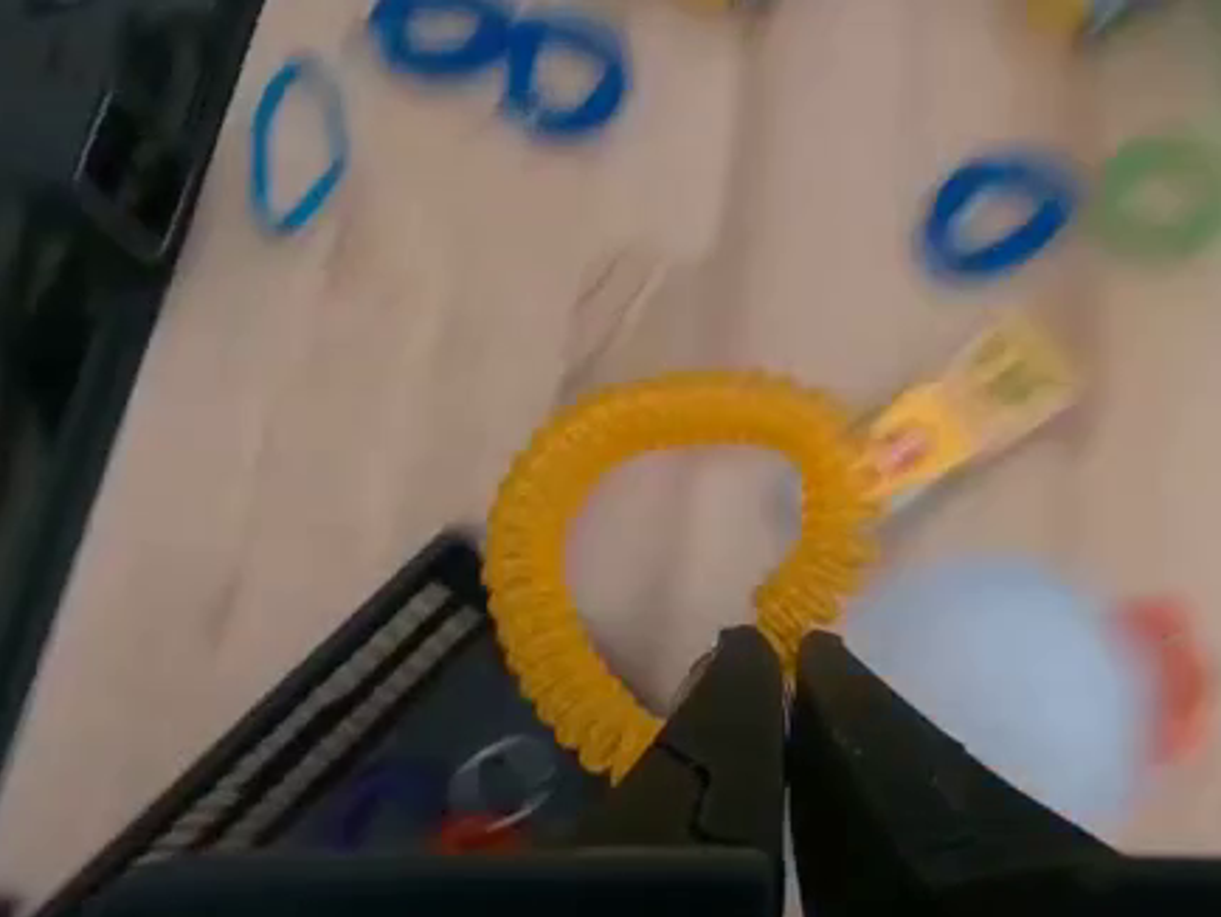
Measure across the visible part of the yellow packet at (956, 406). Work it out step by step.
Physical size: about 3.0 cm
Opposite edges: (937, 378), (989, 455)
Size in pixels = sqrt((989 - 937)^2 + (455 - 378)^2) = 93 px
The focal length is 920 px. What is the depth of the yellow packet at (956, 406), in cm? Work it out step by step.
Distance from the camera = focal length * physical size / size in pixels = 920 * 3.0 / 93 = 29.7 cm
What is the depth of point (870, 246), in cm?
33.5
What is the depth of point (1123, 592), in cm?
29.8
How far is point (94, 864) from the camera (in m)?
0.227
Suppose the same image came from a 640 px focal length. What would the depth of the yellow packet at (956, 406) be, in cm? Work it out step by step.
Distance from the camera = focal length * physical size / size in pixels = 640 * 3.0 / 93 = 20.6 cm
